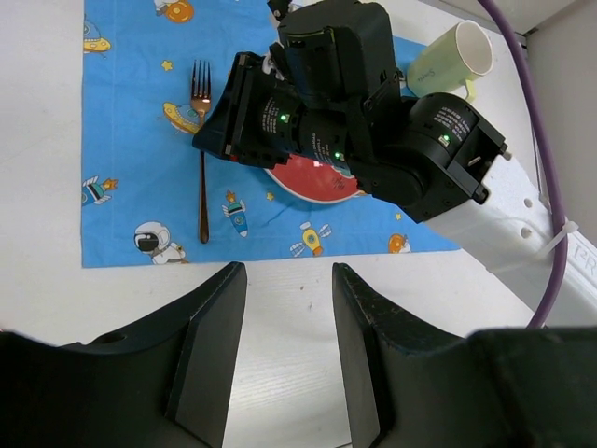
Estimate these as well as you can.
(1) find the forward offset of the plate near (318, 182) from the fingertips along the tool axis
Reply in plain English.
Solution: The approach-axis offset between the TCP and the plate near (318, 182) is 0.269 metres.
(2) Would the hand remain short of the cloth near (142, 46) following a 0.16 metres forward move along its axis?
Solution: Yep.
(3) The cloth near (142, 46) left of the gripper?
Solution: Yep.
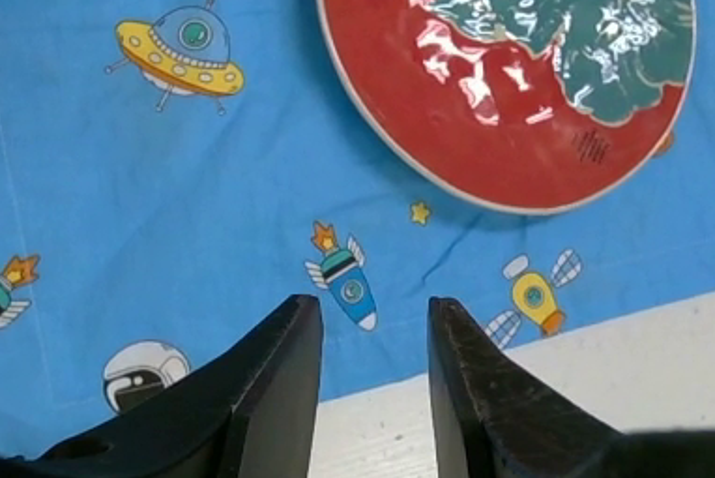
(4) find the forward offset of the cloth near (128, 220) from the fingertips along the tool axis
Reply in plain English.
Solution: The approach-axis offset between the TCP and the cloth near (128, 220) is 0.120 metres.
(5) Would the hand remain short of the plate near (508, 12) following a 0.2 metres forward move along its axis?
Solution: Yep.
(6) The cloth near (128, 220) left of the gripper?
Solution: Yep.
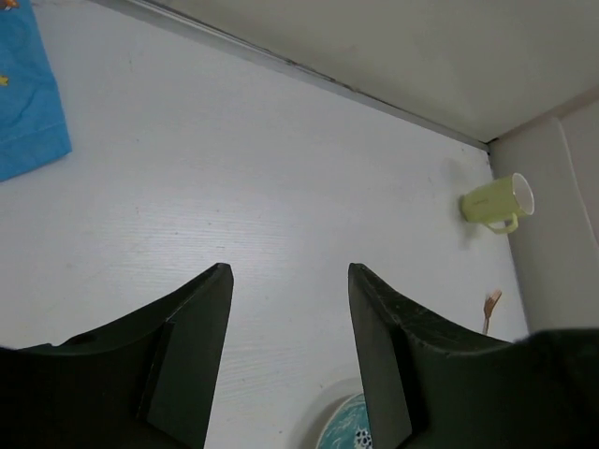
(7) find the forward offset of the cloth near (34, 136) from the fingertips along the tool axis
Reply in plain English.
Solution: The approach-axis offset between the TCP and the cloth near (34, 136) is 0.191 metres.
(8) The cloth near (34, 136) left of the gripper?
Solution: Yep.
